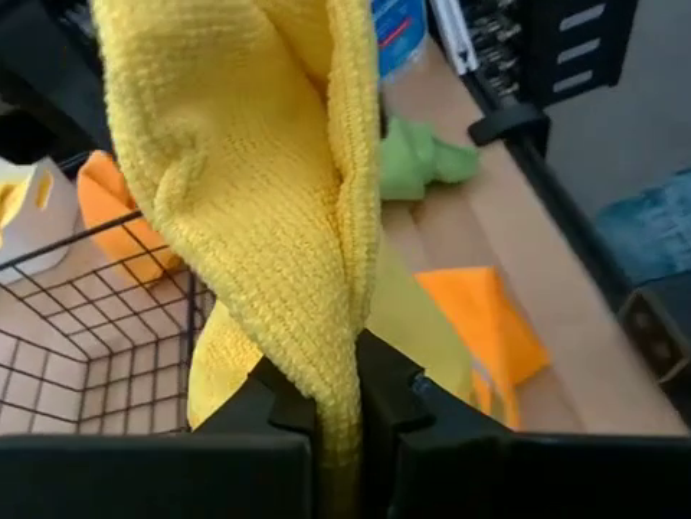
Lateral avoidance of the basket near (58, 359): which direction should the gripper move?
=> right
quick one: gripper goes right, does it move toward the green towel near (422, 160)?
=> Yes
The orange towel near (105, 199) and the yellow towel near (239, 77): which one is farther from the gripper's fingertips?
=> orange towel
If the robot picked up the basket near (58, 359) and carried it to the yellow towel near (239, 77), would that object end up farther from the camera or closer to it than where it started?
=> closer
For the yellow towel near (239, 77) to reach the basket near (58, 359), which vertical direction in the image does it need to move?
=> down
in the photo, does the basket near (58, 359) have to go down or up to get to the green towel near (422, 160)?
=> up
